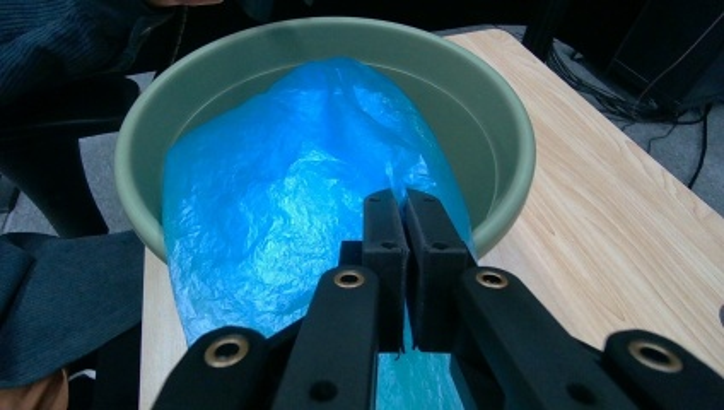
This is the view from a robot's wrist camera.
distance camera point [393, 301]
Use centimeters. 7.9 cm.
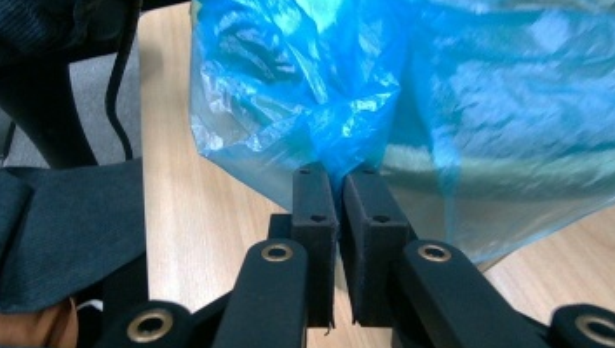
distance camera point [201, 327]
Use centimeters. 6.0 cm.
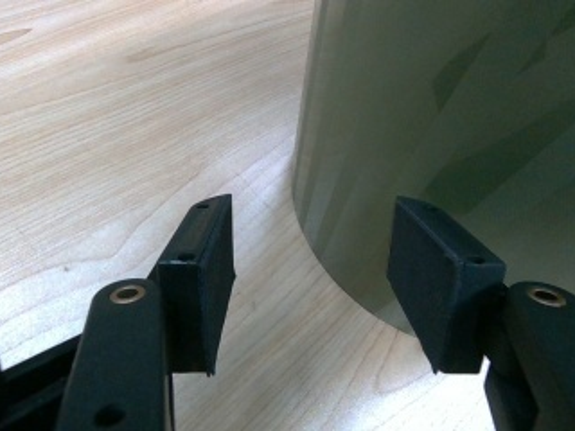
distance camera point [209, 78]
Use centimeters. 23.6 cm.
